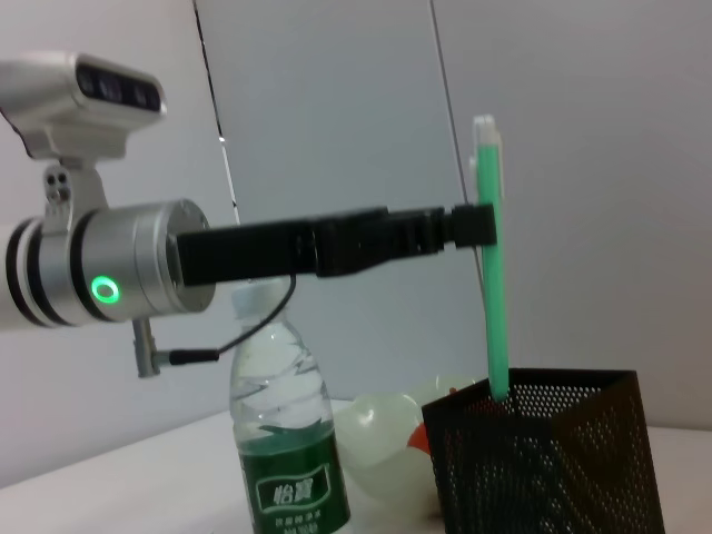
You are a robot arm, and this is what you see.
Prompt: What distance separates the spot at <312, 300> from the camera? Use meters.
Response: 0.879 m

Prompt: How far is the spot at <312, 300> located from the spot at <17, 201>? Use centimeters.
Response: 36.7 cm

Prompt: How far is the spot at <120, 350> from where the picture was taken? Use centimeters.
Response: 85.2 cm

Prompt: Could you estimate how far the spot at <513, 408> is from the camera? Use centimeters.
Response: 35.8 cm

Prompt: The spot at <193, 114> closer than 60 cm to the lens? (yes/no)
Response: No

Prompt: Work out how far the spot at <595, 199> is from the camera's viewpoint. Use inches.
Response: 22.6 in

